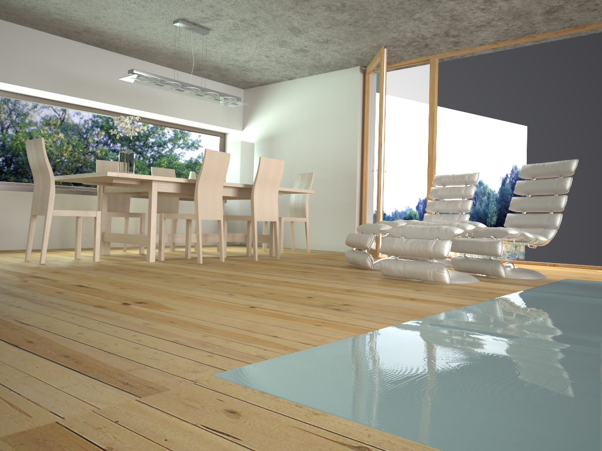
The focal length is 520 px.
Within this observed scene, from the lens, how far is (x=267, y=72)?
7.25 m

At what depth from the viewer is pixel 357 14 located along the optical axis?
16.9ft

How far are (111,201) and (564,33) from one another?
514 centimetres

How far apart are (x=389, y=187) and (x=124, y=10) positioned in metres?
20.4

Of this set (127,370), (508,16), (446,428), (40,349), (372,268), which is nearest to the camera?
(446,428)

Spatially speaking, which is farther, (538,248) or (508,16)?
(538,248)

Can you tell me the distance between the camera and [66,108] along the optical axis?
6.51 metres

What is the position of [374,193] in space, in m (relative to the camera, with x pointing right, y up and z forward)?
(0.88, 0.20, 6.20)

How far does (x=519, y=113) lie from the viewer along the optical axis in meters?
5.65

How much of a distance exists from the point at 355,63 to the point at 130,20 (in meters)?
2.79

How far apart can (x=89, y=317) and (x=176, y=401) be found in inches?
41.8

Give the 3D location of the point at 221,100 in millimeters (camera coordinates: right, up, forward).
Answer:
(-887, 1233, 5849)

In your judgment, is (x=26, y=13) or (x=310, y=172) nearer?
(x=26, y=13)

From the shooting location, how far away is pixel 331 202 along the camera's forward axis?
7.06 metres

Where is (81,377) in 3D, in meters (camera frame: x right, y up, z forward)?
(-0.55, -0.42, 1.30)

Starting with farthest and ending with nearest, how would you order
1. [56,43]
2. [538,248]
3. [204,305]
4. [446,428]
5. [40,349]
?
[56,43] → [538,248] → [204,305] → [40,349] → [446,428]

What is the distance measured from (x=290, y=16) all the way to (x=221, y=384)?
4.61 metres

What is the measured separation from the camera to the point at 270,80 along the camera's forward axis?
301 inches

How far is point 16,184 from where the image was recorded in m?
6.04

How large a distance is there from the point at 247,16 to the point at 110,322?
4057 millimetres

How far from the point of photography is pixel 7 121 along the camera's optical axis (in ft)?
19.6

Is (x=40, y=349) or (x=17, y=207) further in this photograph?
(x=17, y=207)

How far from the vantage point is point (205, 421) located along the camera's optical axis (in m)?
1.04
